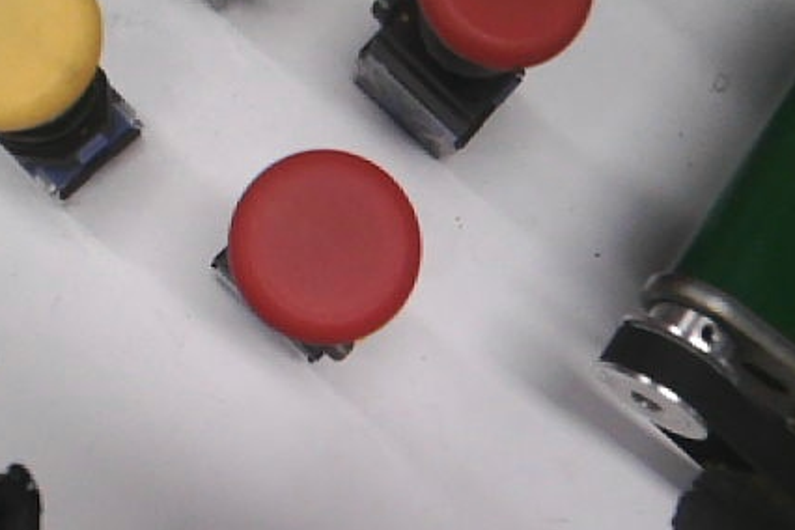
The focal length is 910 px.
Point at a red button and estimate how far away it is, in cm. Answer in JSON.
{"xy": [325, 243], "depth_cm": 17.7}
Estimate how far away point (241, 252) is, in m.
0.18
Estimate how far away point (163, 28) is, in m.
0.25
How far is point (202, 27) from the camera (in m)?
0.25
